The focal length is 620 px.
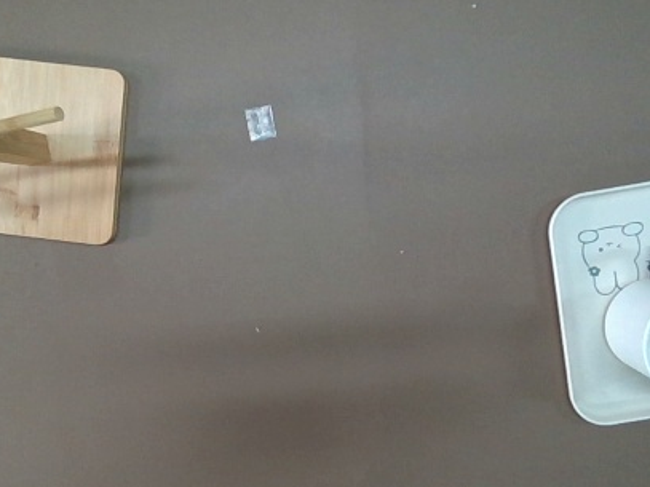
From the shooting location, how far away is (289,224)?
0.58 metres

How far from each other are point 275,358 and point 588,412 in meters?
0.30

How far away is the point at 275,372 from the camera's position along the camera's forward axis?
1.919 feet

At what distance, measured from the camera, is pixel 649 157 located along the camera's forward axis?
1.894 ft

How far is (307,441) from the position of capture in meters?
0.59

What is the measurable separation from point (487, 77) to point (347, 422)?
345mm

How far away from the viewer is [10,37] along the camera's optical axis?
1.848 feet

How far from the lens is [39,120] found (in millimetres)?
409

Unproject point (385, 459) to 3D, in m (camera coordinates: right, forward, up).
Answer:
(0.058, 0.591, -0.209)

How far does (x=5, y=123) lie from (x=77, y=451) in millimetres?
334

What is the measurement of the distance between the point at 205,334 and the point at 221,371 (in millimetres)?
39

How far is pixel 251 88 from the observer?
0.57 metres

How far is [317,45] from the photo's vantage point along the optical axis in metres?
0.57

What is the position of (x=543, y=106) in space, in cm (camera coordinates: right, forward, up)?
(19.7, 57.4, 12.3)

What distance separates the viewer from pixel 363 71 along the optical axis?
22.44 inches

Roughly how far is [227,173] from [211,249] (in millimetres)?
73

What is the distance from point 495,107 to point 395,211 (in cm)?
13.0

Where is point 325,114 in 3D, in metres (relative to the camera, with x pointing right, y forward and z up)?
(-0.001, 0.572, 0.117)
